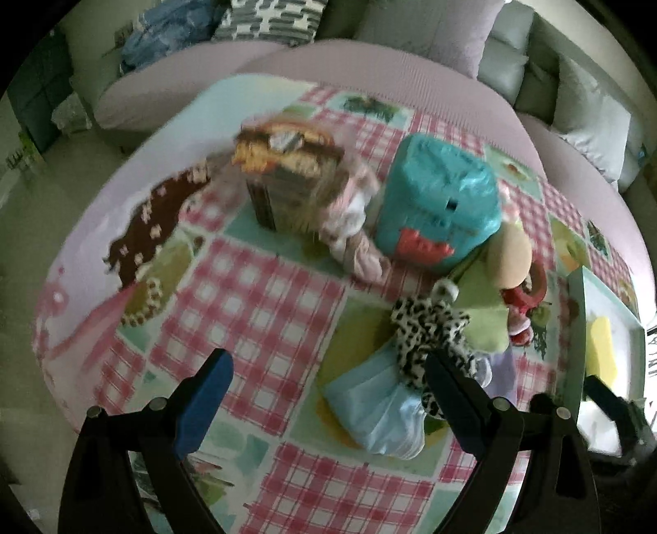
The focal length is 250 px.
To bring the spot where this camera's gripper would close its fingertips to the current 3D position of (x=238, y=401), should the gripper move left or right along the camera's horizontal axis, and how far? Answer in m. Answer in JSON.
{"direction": "left", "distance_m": 0.062}

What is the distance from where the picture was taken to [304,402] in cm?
16.0

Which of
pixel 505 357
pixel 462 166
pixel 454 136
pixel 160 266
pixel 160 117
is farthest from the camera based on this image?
pixel 160 117

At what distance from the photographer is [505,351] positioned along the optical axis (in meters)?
0.166

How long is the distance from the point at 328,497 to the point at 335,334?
12.4 cm

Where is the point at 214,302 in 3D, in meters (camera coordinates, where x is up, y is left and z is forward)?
(-0.015, 0.089, 0.184)

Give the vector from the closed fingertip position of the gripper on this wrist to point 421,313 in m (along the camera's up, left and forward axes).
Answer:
(0.014, -0.063, 0.030)

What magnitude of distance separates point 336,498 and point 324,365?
0.103 m

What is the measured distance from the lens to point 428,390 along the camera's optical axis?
0.139 metres

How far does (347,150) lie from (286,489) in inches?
9.99

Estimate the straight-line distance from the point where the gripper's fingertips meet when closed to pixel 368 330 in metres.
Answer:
0.061

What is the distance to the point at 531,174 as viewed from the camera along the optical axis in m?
0.296

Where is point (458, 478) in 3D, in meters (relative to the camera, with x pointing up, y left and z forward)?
(-0.156, -0.104, 0.135)

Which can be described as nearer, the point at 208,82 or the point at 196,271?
the point at 196,271

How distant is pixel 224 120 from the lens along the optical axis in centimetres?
27.8

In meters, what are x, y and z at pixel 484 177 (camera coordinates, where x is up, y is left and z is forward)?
(0.074, -0.110, 0.141)

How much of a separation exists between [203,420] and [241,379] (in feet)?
0.306

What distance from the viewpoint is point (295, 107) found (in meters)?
0.296

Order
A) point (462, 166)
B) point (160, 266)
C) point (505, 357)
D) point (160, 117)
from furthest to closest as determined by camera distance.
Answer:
point (160, 117)
point (160, 266)
point (505, 357)
point (462, 166)

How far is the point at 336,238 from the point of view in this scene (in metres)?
0.171

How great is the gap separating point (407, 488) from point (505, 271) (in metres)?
0.174

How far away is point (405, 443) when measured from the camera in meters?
0.134

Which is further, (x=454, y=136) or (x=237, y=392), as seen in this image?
(x=454, y=136)

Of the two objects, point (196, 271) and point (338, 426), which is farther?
point (196, 271)

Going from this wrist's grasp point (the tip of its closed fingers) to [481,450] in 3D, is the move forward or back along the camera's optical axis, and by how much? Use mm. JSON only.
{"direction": "back", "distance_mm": 74}

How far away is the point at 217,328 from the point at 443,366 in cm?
15.5

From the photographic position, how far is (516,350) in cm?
18.1
